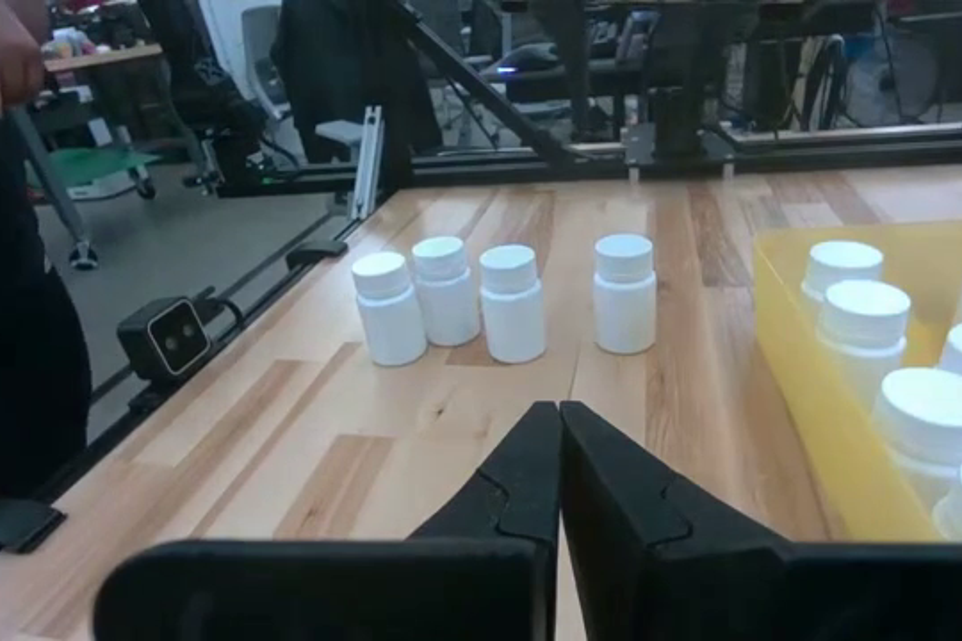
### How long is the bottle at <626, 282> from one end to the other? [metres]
About 0.077 m.

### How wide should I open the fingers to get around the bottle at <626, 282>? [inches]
I'd put it at 1.5 in.

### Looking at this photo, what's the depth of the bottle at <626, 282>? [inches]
The camera is 14.0 in from the bottle at <626, 282>.

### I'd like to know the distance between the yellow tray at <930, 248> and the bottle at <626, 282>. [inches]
Around 7.3 in, point to point.

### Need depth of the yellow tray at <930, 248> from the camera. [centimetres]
I'd estimate 34.8 cm.

